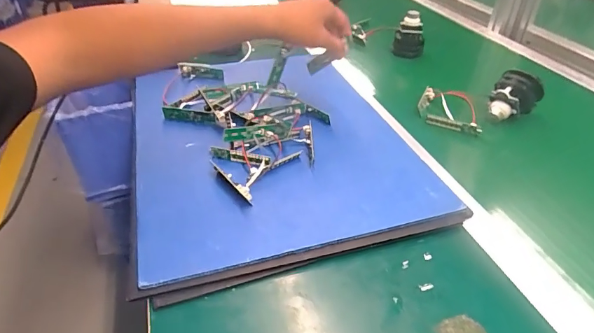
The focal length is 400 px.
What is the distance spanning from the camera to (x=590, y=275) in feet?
2.132

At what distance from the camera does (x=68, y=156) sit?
0.986 meters

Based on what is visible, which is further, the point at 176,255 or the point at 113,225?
the point at 113,225

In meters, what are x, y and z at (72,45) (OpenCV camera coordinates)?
(-0.198, -0.107, 0.352)

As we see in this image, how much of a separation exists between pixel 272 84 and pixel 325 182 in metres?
0.195

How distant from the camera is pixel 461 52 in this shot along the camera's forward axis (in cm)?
94.2

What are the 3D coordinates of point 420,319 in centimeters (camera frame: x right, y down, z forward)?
(11.4, 14.1, 36.9)

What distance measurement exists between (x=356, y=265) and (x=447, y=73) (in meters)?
0.711

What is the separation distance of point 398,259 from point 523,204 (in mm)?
368

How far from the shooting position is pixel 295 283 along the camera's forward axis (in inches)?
15.58

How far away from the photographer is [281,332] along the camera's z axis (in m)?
0.356

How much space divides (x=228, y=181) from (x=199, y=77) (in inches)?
11.56

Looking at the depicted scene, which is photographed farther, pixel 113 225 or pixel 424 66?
pixel 113 225

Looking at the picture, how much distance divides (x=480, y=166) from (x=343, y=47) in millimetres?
321

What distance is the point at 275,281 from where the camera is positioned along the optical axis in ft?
1.306

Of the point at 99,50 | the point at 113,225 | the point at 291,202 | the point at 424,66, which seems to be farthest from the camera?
the point at 113,225

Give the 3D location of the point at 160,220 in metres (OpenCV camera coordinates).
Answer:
(-0.150, 0.059, 0.441)

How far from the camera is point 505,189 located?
67.4cm

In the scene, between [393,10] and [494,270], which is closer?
[494,270]

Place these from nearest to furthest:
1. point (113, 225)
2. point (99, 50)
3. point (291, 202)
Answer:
point (99, 50) → point (291, 202) → point (113, 225)

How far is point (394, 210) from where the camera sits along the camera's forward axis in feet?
1.488

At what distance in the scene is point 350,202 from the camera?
18.26 inches

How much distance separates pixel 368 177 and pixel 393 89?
0.475 m
